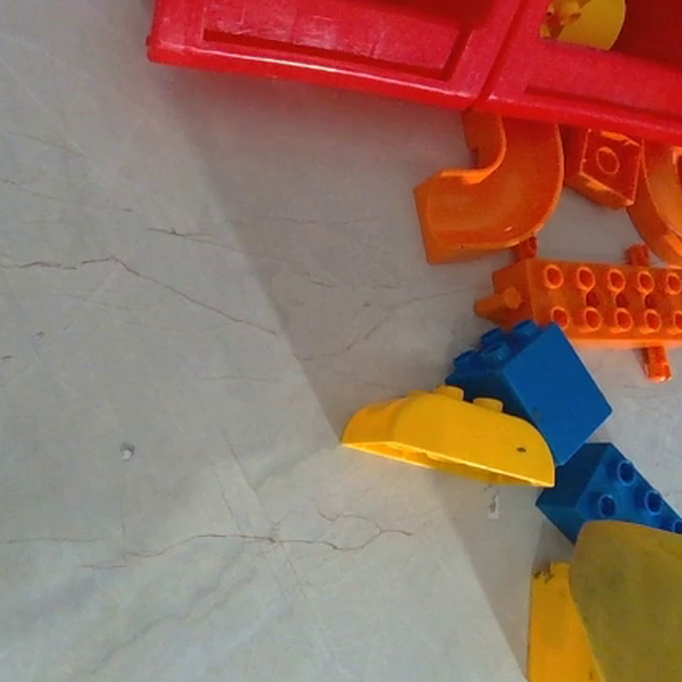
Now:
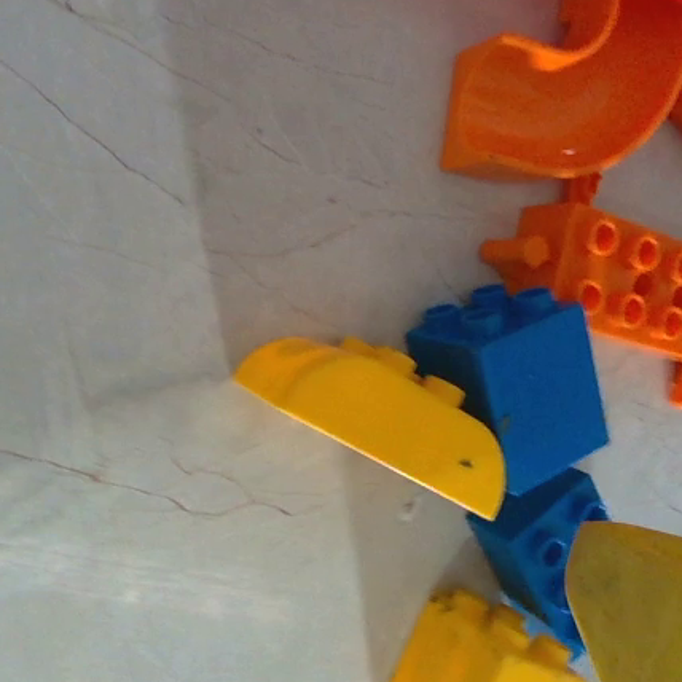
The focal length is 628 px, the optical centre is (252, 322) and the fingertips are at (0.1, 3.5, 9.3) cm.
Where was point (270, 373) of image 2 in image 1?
[371, 426]
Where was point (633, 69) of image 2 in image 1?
[529, 166]
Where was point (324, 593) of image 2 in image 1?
[455, 591]
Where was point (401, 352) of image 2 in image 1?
[451, 386]
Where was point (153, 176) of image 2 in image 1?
[252, 321]
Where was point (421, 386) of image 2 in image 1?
[473, 404]
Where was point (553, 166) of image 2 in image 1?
[502, 240]
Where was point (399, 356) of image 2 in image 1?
[451, 388]
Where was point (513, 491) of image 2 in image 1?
[560, 462]
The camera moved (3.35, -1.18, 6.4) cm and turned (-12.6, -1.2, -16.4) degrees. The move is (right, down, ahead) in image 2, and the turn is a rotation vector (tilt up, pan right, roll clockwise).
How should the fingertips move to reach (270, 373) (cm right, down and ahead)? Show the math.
Same point in image 1: (371, 426)
Lens distortion: small
Without the rotation = (371, 426) rotated by (12.6, 1.2, 16.4) degrees = (368, 320)
Disparity in x = 368 - 270 = 98 px
Pixels from centre = 368 - 252 = 116 px
Depth = (focal length * move right - pixels from centre * move ahead) / disparity = (628 * 3.35 - 116 * 6.4) / 98 = (2103.8 - 742.4) / 98 = 1361.4 / 98 = 13.9 cm
Right of the camera = (x - centre x) * depth / focal length = (270 - 252) * 13.9 / 628 = 0.4 cm
Down from the camera = (y - centre y) * depth / focal length = (373 - 322) * 13.9 / 628 = 1.1 cm
Offset = (right, down, depth) - fingertips = (0.4, 1.1, 13.9) - (0.1, 3.5, 9.3) = (0.3, -2.4, 4.6) cm
Would the fingertips close on that exact spot? no
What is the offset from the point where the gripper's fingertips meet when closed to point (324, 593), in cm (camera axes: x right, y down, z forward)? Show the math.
Same point in image 1: (455, 591)
Lens distortion: small
Without the rotation = (455, 591) rotated by (12.6, 1.2, 16.4) degrees = (394, 486)
Disparity in y = 486 - 593 = -107 px
Pixels from centre = 486 - 322 = 164 px
Depth = (focal length * move down - pixels from centre * move ahead) / disparity = (628 * (-1.18) - 164 * 6.4) / (-107) = (-741.04 - 1049.6) / (-107) = -1790.64 / (-107) = 16.7 cm
Right of the camera = (x - centre x) * depth / focal length = (324 - 252) * 16.7 / 628 = 1.9 cm
Down from the camera = (y - centre y) * depth / focal length = (593 - 322) * 16.7 / 628 = 7.2 cm
Offset = (right, down, depth) - fingertips = (1.9, 7.2, 16.7) - (0.1, 3.5, 9.3) = (1.8, 3.7, 7.4) cm
Would the fingertips close on that exact spot? no
